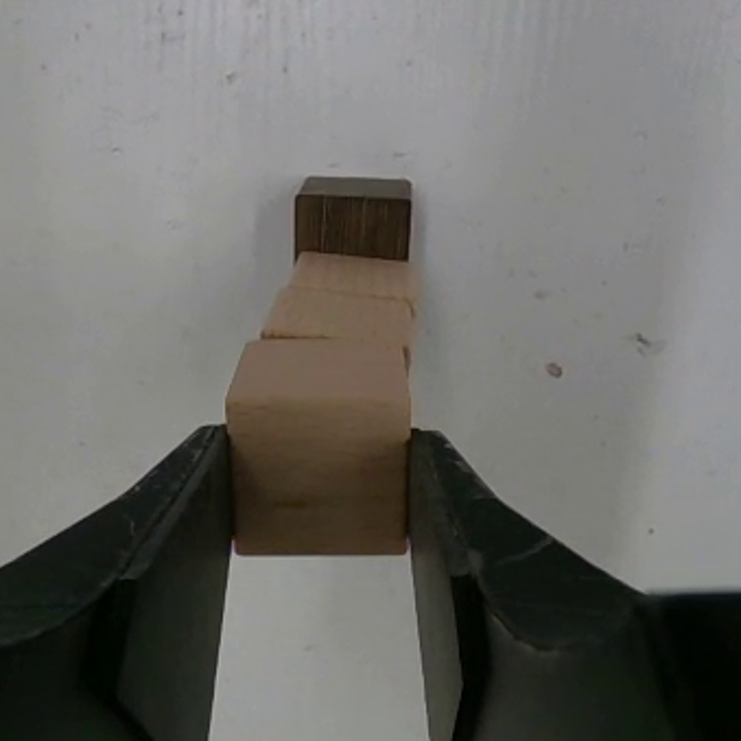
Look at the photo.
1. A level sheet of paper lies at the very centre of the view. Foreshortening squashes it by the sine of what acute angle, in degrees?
about 68°
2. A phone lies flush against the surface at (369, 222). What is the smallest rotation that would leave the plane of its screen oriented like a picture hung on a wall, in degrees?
about 83°
